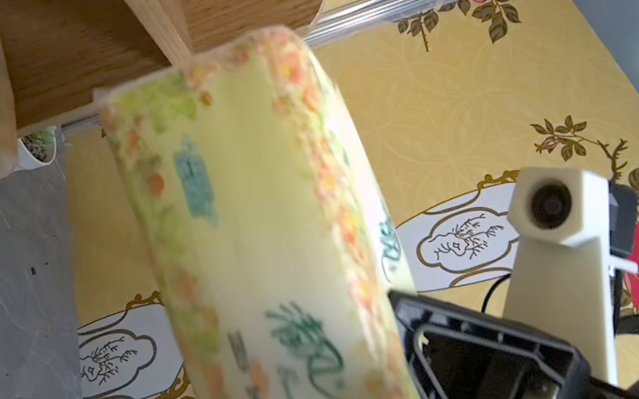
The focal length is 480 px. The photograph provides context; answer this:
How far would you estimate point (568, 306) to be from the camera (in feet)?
0.756

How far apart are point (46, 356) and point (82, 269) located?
213 mm

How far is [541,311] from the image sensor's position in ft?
0.778

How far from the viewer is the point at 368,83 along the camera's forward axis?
875 mm

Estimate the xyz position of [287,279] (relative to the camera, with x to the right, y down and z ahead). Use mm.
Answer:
(-7, 15, 99)

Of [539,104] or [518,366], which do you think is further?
[539,104]

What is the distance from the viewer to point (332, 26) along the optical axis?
0.904 metres

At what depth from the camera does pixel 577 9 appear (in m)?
0.905

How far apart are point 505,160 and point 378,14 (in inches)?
13.41

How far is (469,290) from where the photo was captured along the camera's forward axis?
0.747 metres

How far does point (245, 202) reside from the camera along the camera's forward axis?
0.100m

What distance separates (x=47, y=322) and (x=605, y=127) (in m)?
0.874

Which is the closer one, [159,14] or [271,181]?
[271,181]

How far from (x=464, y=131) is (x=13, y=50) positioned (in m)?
0.718

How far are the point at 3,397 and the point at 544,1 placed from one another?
3.308 ft

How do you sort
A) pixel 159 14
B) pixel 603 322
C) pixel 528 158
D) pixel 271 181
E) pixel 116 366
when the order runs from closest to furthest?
pixel 271 181, pixel 159 14, pixel 603 322, pixel 116 366, pixel 528 158

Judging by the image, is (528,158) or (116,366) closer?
(116,366)

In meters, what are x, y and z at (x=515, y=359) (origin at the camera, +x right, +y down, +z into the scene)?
(0.071, 0.055, 0.196)

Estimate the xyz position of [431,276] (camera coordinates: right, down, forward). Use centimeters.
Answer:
(16.1, 10.3, 75.5)

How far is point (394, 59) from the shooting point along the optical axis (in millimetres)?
890

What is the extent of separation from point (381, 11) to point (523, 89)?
283 mm

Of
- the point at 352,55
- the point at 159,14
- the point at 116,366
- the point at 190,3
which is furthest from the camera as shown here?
the point at 352,55

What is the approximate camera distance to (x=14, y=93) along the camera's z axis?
23.8 centimetres
